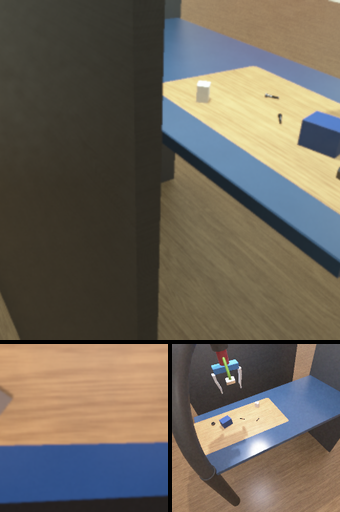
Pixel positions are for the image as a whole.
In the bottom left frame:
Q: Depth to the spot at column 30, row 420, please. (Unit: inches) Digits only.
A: 16.5
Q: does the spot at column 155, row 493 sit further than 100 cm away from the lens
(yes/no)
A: No
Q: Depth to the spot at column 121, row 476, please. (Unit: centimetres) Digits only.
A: 43.7
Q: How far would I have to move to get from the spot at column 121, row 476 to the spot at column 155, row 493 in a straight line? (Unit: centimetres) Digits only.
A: 5.3
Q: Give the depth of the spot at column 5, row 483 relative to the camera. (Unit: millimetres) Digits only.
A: 476
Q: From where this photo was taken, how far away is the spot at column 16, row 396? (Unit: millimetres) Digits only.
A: 407
